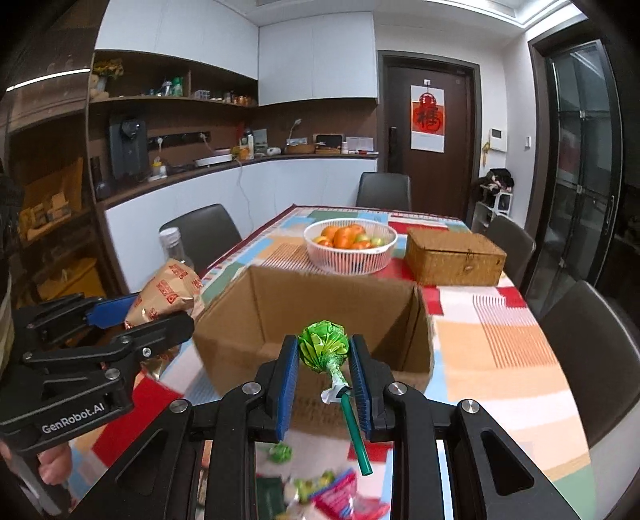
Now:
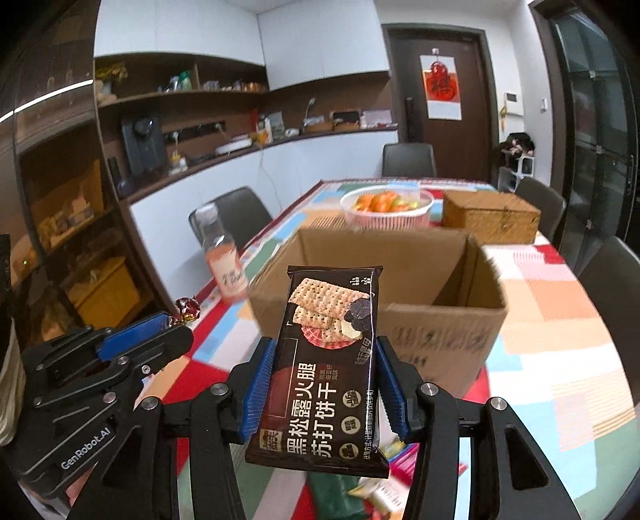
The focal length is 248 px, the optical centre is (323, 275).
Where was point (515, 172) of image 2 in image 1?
[491, 208]
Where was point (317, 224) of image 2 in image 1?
[279, 252]
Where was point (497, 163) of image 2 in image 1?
[475, 197]
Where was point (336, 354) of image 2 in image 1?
hidden
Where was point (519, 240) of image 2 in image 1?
[482, 281]
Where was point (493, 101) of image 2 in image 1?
[478, 135]
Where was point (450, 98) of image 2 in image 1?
[434, 130]
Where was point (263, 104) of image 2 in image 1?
[250, 119]
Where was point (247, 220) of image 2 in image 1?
[216, 237]
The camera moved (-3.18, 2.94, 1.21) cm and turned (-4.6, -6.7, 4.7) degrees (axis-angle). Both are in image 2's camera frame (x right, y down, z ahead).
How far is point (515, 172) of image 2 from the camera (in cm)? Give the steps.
Match in image 1: (491, 208)
Lens distortion: too large to triangulate
Estimated depth ≈ 145.5 cm
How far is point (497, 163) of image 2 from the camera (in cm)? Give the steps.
Match in image 1: (475, 197)
Lens distortion: too large to triangulate
Estimated depth ≈ 170.1 cm
